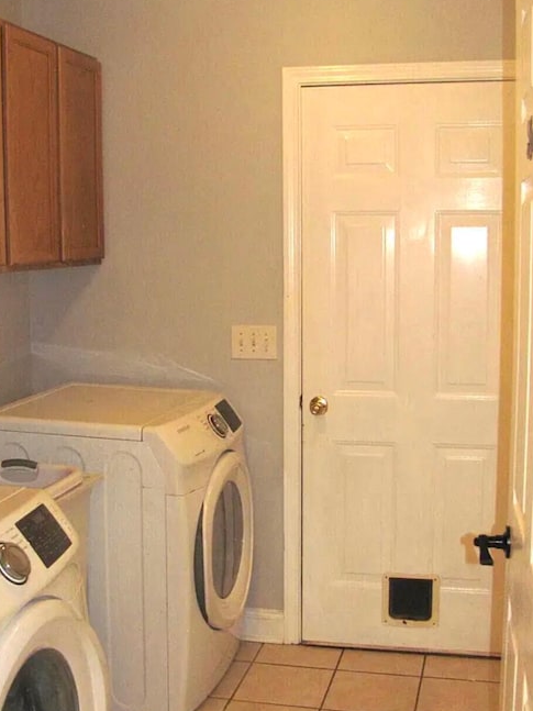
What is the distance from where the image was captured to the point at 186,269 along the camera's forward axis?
3.51 m

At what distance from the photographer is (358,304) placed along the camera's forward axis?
3403 millimetres

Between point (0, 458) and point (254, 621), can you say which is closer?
point (0, 458)

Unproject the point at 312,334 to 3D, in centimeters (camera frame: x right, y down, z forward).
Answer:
(16, -7, 344)

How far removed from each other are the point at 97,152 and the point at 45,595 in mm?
1879

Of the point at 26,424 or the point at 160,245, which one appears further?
the point at 160,245

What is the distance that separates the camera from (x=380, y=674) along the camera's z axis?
3.33 meters

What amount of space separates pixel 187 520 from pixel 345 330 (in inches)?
36.9

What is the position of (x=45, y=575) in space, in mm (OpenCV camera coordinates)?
(-467, 465, 2058)

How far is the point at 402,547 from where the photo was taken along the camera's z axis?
3.46 meters

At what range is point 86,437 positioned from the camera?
290 centimetres

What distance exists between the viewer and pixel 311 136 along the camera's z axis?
3.37 meters

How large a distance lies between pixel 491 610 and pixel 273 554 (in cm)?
79

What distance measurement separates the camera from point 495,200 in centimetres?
330

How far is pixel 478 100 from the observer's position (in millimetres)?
3263

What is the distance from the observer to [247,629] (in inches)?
140

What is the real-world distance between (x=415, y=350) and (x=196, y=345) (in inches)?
30.7

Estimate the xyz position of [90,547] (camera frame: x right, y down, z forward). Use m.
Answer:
(-0.53, 0.58, 2.93)

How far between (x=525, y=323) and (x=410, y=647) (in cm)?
213

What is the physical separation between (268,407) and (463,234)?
35.2 inches
